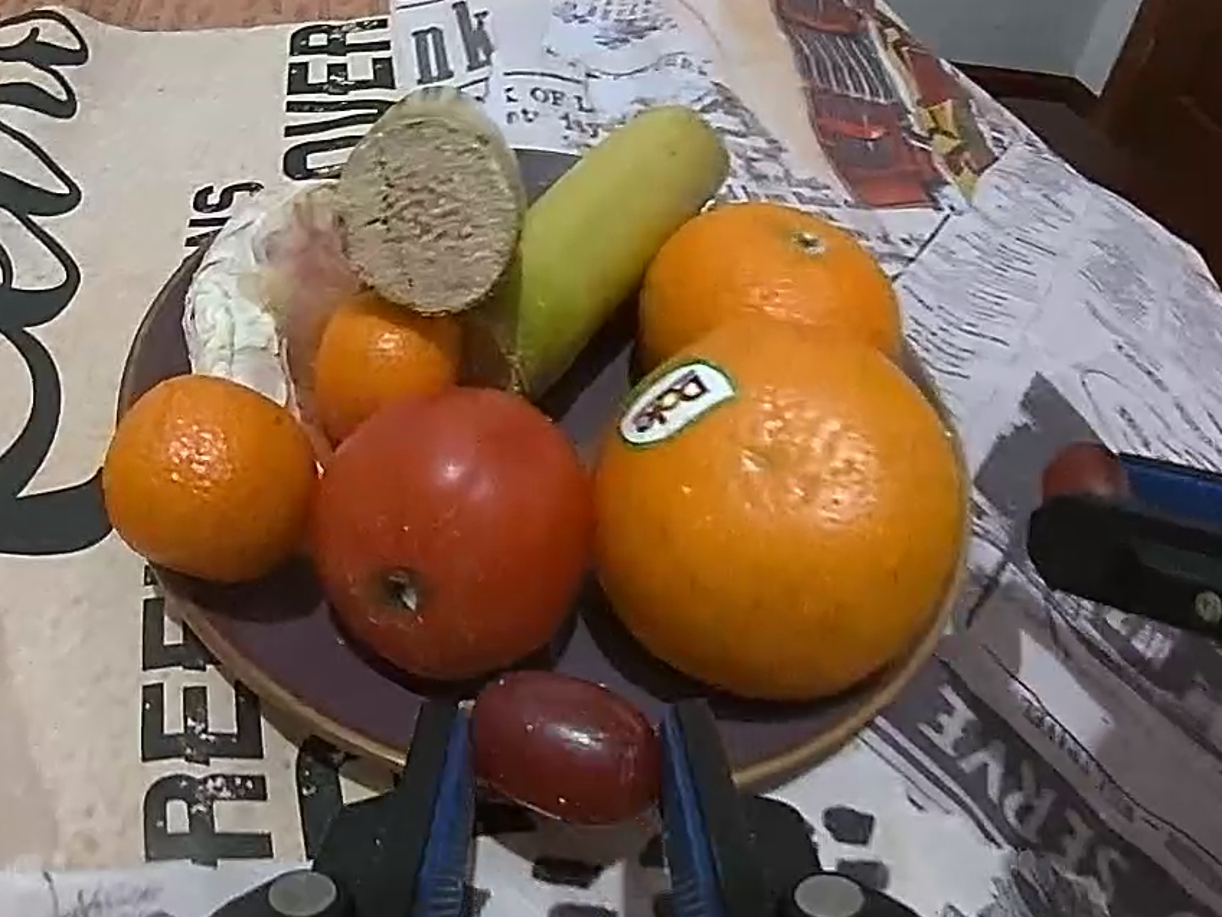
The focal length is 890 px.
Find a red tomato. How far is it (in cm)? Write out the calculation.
Location: (453, 514)
Endpoints: (323, 584), (589, 480)
Size in the image = sqrt((589 - 323)^2 + (584 - 480)^2) = 286 px
Real size: about 4.6 cm
Distance from the camera = focal length * real size / size in the image = 890 * 4.6 / 286 = 14.3 cm
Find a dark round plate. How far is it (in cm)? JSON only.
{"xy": [268, 630], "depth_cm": 14.5}
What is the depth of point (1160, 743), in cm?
17.8
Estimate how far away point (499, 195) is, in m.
0.144
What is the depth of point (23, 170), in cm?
23.8
